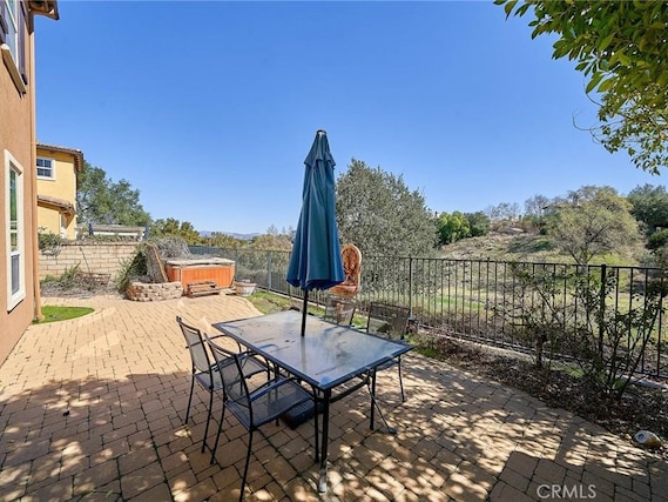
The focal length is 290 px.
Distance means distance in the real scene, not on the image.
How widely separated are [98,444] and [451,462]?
279 cm

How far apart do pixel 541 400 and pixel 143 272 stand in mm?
11941

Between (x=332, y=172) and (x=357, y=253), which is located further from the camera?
(x=357, y=253)

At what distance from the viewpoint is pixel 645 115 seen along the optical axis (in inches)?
134

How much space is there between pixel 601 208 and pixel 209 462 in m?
19.8

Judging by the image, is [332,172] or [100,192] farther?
[100,192]

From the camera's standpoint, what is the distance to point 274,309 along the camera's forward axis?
720 cm

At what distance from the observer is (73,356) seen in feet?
13.2

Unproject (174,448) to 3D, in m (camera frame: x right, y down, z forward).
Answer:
(-1.27, 1.56, 2.25)

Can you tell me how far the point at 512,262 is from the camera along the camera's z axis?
384 cm

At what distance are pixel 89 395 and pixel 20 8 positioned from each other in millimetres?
6431

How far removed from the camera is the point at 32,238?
17.7 ft

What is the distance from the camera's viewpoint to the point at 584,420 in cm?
285

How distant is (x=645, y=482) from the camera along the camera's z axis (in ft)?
6.84

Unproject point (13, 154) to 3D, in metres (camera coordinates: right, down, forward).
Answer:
(-4.77, -1.44, 4.15)

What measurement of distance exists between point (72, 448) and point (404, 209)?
12.7 meters

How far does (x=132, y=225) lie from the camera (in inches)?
1238

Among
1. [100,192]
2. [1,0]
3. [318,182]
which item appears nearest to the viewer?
[318,182]

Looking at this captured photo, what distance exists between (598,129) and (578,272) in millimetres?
2104

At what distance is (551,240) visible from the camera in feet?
58.4

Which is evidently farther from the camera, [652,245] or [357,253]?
[652,245]

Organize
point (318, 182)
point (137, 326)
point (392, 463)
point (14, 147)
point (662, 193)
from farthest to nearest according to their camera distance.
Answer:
1. point (662, 193)
2. point (137, 326)
3. point (14, 147)
4. point (318, 182)
5. point (392, 463)

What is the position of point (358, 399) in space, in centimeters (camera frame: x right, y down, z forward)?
(26, 159, 313)
